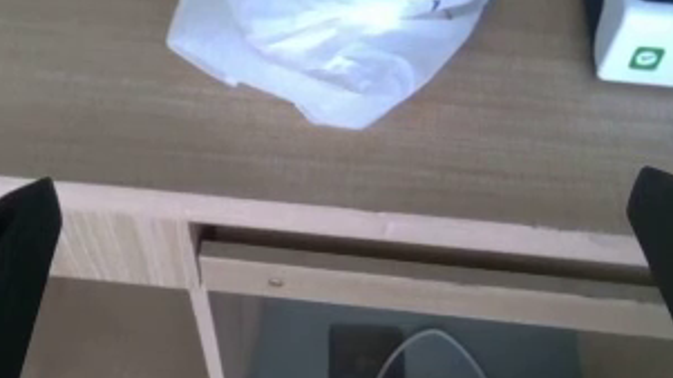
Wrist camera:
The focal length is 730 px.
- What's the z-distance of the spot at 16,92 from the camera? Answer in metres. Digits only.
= 0.449
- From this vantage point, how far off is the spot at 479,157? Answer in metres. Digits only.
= 0.448
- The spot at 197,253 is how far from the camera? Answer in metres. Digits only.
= 0.501
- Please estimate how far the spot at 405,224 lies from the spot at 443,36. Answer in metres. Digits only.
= 0.110
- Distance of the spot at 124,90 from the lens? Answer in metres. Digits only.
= 0.457
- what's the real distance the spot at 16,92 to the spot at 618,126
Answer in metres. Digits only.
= 0.369
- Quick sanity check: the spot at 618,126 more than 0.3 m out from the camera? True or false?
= True
